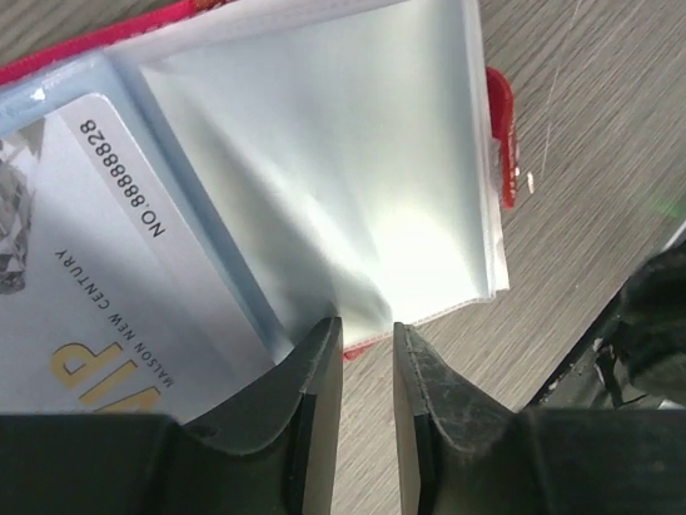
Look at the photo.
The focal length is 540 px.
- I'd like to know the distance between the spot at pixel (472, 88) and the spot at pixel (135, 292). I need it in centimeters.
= 8.4
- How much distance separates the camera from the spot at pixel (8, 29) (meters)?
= 0.095
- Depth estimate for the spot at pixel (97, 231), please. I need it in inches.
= 4.0
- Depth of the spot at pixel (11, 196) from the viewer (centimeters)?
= 9.3
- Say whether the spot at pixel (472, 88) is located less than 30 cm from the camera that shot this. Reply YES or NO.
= YES
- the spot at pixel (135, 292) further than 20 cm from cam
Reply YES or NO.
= NO
